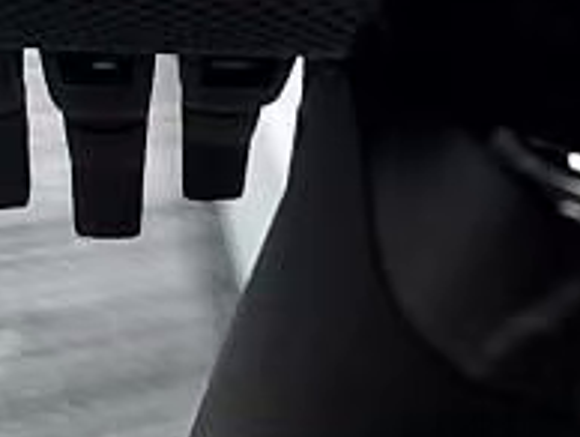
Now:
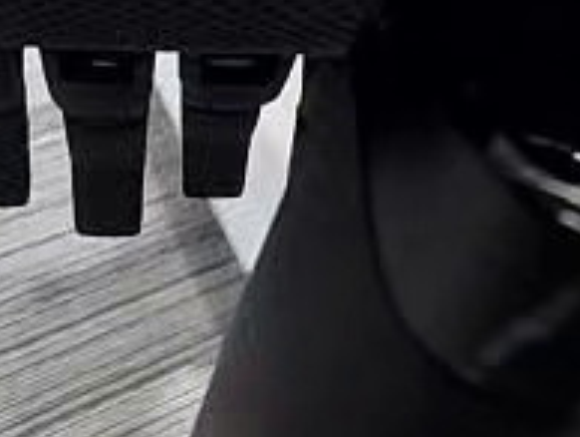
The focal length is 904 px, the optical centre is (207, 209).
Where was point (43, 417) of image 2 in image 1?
out of view
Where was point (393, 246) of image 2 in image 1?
on the gripper
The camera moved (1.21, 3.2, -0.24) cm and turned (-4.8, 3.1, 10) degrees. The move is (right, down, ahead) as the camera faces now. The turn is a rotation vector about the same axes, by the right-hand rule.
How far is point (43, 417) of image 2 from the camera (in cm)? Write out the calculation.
Same point in image 1: out of view, so can't triangulate
Depth: about 54.0 cm
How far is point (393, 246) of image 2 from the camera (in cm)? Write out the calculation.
Same point in image 1: it moves with the camera, so can't triangulate
Depth: about 6.3 cm
